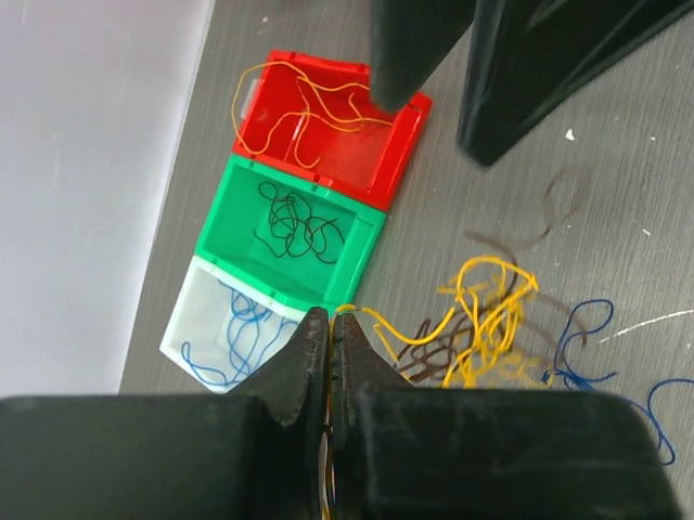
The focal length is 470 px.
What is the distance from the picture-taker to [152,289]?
669mm

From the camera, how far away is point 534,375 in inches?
16.37

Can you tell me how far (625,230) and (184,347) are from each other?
46.4 cm

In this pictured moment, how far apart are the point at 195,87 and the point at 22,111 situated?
229 millimetres

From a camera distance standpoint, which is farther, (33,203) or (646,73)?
(33,203)

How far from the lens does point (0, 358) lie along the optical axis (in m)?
0.55

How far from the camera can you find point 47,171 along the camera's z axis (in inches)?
21.82

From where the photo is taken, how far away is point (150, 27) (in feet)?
2.05

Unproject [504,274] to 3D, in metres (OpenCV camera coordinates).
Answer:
(0.146, 0.014, 0.438)

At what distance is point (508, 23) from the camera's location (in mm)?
112

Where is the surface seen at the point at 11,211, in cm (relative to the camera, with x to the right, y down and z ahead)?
(-39.0, -5.6, 53.1)

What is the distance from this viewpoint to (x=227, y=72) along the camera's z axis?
0.64m

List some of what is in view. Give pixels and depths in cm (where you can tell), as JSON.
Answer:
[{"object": "white bin", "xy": [185, 325], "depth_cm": 54.2}, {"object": "green bin", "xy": [367, 241], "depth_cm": 47.4}, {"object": "red bin", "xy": [411, 135], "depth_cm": 46.4}, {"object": "yellow cable", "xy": [478, 324]}]

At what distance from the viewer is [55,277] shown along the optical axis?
59.0 cm

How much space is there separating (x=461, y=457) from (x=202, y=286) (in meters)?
0.54

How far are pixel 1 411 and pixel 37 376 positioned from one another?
0.69 meters

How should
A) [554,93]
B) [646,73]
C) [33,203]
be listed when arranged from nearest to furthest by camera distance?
[554,93]
[646,73]
[33,203]

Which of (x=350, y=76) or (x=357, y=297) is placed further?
(x=357, y=297)
